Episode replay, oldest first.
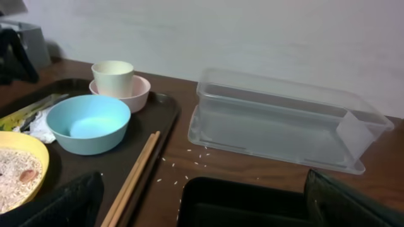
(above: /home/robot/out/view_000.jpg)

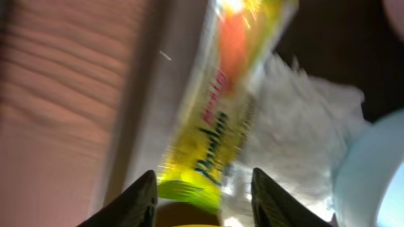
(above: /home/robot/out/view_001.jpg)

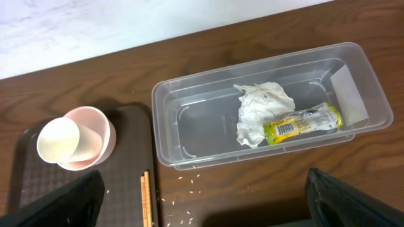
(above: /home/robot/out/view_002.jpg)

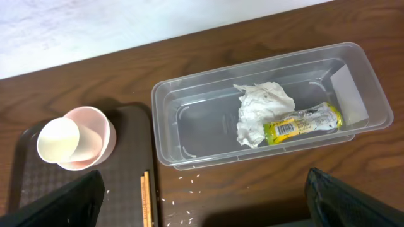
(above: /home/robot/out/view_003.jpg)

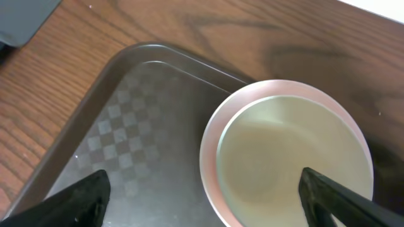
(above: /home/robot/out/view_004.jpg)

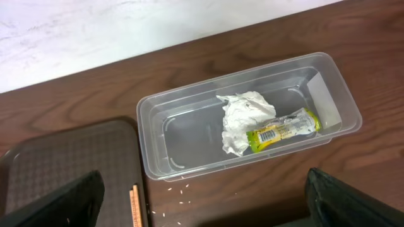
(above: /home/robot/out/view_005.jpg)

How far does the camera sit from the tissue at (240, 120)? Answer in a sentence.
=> From where the picture was taken, the tissue at (240, 120) is about 38.2 cm away.
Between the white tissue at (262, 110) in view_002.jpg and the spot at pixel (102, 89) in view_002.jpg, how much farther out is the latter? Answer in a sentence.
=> The difference in camera distance, the spot at pixel (102, 89) in view_002.jpg minus the white tissue at (262, 110) in view_002.jpg, is 9.4 cm.
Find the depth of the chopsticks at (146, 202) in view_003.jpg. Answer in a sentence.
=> The chopsticks at (146, 202) in view_003.jpg lies at roughly 36.7 cm from the camera.
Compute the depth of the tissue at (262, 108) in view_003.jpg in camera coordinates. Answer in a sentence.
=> The tissue at (262, 108) in view_003.jpg sits 36.4 cm from the camera.
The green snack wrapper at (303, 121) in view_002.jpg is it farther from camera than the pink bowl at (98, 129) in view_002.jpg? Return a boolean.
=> false
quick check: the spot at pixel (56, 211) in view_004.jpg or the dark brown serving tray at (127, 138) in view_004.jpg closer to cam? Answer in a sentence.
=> Of the spot at pixel (56, 211) in view_004.jpg and the dark brown serving tray at (127, 138) in view_004.jpg, the lower depth value goes to the spot at pixel (56, 211) in view_004.jpg.
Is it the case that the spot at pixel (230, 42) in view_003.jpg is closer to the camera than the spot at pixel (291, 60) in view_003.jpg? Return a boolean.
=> false
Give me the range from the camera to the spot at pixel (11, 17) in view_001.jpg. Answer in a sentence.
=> Measured from the camera, the spot at pixel (11, 17) in view_001.jpg is 15.9 cm away.
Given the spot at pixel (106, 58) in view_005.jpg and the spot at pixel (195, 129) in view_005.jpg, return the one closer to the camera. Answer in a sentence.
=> Depth-wise, of the spot at pixel (106, 58) in view_005.jpg and the spot at pixel (195, 129) in view_005.jpg, the nearer is the spot at pixel (195, 129) in view_005.jpg.
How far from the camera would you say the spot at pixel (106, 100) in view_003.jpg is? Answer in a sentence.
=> The distance between the camera and the spot at pixel (106, 100) in view_003.jpg comes out to 44.8 cm.
